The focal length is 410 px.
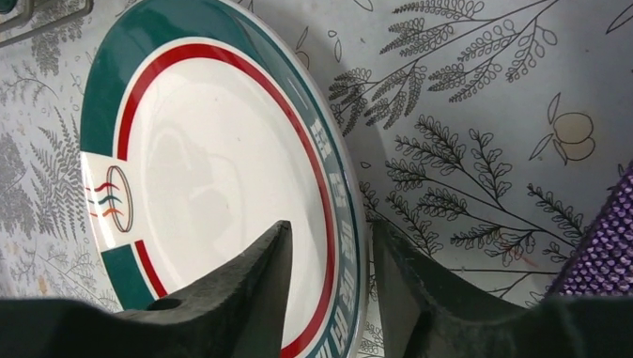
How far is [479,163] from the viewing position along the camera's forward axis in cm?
12.5

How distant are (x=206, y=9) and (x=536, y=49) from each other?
0.12m

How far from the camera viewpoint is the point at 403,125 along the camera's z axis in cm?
13.9

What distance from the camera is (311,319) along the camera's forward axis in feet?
0.56

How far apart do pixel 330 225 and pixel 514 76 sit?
8.0 centimetres

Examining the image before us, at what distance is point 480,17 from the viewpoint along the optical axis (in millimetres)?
117

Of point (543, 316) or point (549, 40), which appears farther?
point (549, 40)

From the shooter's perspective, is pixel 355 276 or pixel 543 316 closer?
pixel 543 316

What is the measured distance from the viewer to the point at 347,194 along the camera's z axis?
0.13 m

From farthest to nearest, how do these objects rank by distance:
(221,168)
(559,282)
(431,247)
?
1. (221,168)
2. (431,247)
3. (559,282)

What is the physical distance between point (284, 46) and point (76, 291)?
0.34m

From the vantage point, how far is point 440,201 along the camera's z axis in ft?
0.45

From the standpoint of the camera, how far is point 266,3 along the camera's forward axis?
0.550 feet

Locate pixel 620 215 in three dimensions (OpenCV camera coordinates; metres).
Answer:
(0.064, 0.008, 0.081)

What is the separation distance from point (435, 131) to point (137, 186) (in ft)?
0.60

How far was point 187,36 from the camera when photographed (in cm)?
18.0

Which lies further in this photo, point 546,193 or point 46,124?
point 46,124

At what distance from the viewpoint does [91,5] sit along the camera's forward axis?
25.0 cm

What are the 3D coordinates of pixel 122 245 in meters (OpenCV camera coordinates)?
(-0.118, 0.041, 0.253)

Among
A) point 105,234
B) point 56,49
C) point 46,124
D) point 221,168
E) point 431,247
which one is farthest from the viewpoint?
point 46,124

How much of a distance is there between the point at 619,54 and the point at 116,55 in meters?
0.21

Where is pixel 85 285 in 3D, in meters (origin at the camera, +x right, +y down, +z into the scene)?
(-0.194, 0.090, 0.349)

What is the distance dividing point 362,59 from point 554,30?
6.1cm
